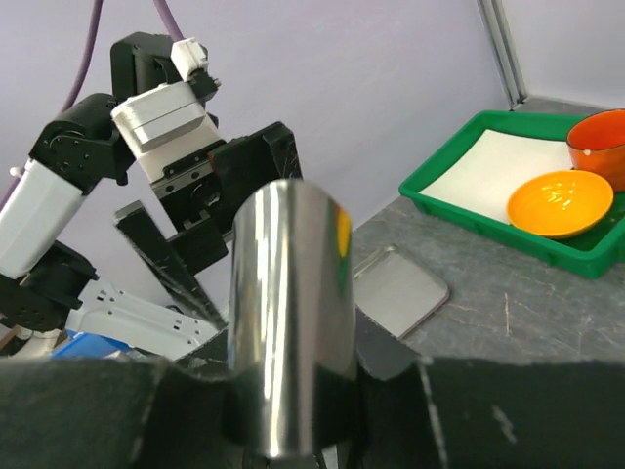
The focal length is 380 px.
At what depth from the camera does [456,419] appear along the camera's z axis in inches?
1.34

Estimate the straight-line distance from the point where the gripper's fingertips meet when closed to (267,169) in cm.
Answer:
16.0

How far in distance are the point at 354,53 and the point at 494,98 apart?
361 millimetres

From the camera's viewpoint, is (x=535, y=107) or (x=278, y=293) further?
(x=535, y=107)

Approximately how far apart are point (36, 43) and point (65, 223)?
38.3 centimetres

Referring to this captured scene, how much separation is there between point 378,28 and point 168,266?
66.2 cm

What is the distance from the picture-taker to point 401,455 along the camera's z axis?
0.052m

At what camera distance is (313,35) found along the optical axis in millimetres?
697

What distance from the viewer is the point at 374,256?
28.52 inches

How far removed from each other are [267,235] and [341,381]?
0.105ft

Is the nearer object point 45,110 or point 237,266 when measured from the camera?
point 237,266

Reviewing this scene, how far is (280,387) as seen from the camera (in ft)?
0.218

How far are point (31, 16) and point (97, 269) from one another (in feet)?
1.461

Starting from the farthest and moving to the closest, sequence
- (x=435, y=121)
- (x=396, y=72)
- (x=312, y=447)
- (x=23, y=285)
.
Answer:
(x=435, y=121), (x=396, y=72), (x=23, y=285), (x=312, y=447)

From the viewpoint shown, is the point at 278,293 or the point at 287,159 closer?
the point at 278,293

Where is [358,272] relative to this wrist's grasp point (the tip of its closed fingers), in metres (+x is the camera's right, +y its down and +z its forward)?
(0.092, 0.048, 0.569)

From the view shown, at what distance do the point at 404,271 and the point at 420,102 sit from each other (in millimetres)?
387

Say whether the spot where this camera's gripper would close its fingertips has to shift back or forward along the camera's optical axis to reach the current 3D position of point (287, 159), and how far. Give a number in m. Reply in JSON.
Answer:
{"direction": "forward", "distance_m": 0.130}

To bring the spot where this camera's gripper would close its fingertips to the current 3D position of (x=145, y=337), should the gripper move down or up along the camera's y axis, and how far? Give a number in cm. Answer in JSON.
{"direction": "down", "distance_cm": 11.5}

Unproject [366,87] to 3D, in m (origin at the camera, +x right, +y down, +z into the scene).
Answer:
(0.113, -0.298, 0.769)

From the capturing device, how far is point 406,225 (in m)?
0.741

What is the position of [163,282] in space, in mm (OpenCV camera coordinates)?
(-106, 34, 275)

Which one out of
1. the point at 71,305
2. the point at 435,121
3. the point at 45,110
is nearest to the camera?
the point at 71,305

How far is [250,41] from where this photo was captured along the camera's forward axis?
67.3 cm

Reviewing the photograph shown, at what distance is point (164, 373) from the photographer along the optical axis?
1.56 inches

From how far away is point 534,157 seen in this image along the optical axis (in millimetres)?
652

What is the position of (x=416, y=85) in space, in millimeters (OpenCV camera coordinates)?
(221, -313, 796)
